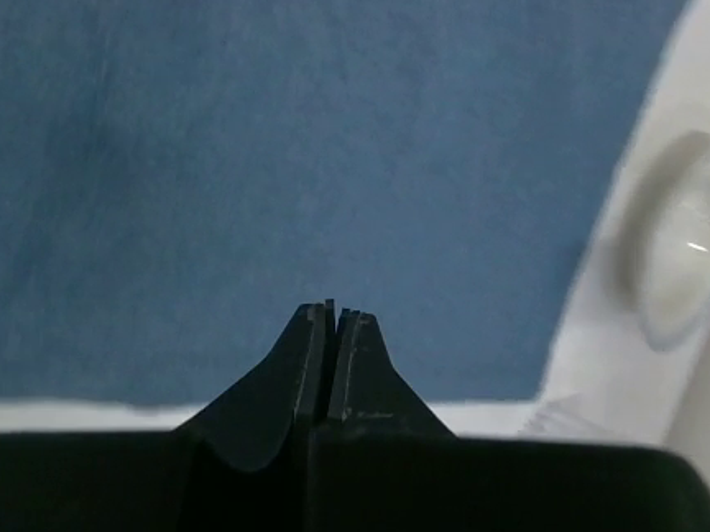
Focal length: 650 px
[request] Where in the image do you see the cloth, and how far from the camera (in centimetres)? Answer in JSON.
[reply] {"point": [260, 99], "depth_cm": 28.5}
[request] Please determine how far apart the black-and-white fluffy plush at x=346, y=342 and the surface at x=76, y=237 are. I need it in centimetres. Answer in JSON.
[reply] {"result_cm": null}
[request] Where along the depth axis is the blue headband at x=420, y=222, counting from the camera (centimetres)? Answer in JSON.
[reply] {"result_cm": null}
[request] Is the camera more than 21 cm away from the surface at x=553, y=68? Answer in JSON.
[reply] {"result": true}
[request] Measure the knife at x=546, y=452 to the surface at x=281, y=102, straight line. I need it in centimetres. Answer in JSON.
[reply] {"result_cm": null}
